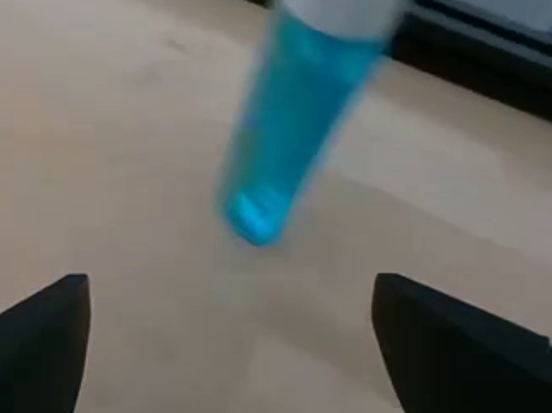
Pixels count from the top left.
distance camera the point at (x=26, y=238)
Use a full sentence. The point at (x=26, y=238) has a depth from the camera of 14.0 cm.
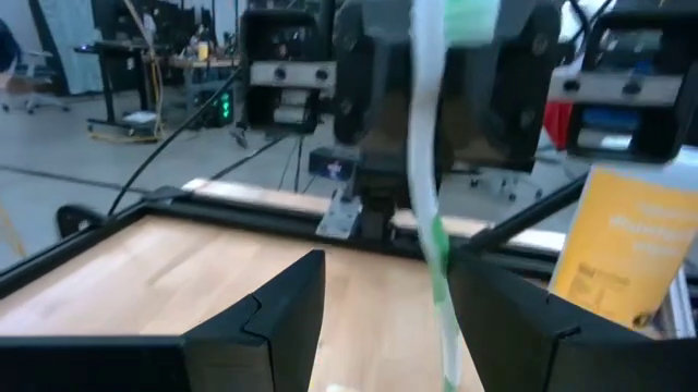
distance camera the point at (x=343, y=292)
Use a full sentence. The point at (x=343, y=292) has a depth from the camera of 42.9 cm.
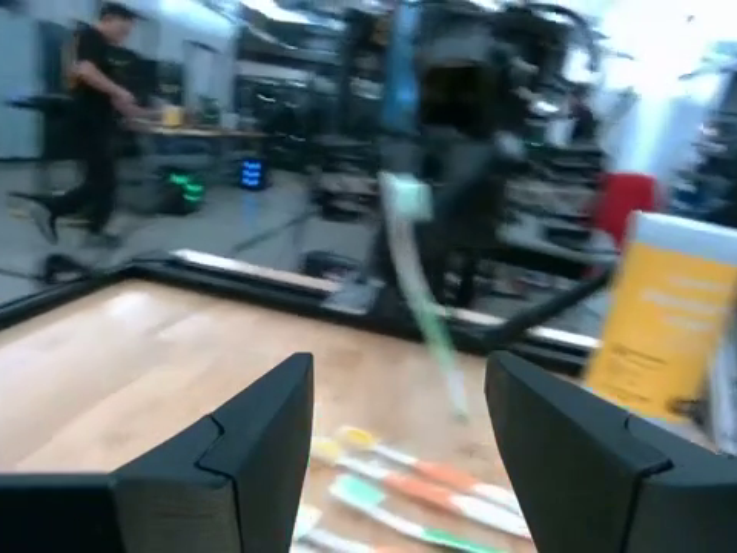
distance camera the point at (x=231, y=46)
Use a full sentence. The point at (x=231, y=46) has a depth from the camera of 532.4 cm.
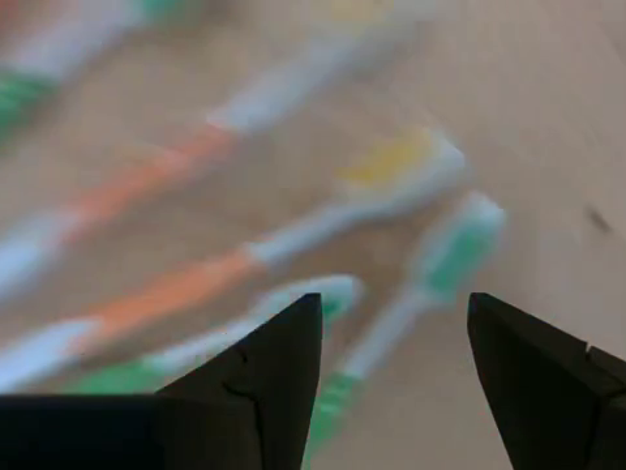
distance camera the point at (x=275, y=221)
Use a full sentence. The point at (x=275, y=221) has a depth from the camera of 12.9 cm.
